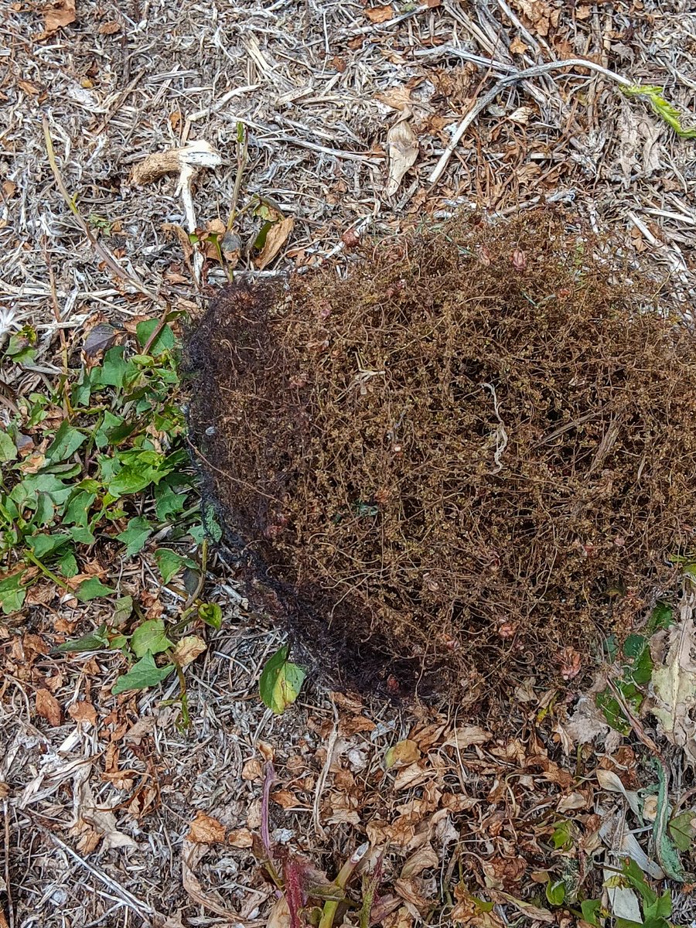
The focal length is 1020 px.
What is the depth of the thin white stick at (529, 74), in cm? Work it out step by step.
Edge pixels: (428, 181), (628, 80)
Actual size ≈ 13.9 cm
Size in pixels = sqrt((628 - 428)^2 + (181 - 80)^2) = 224 px
Distance = focal length * actual size / size in pixels = 1020 * 13.9 / 224 = 63.3 cm
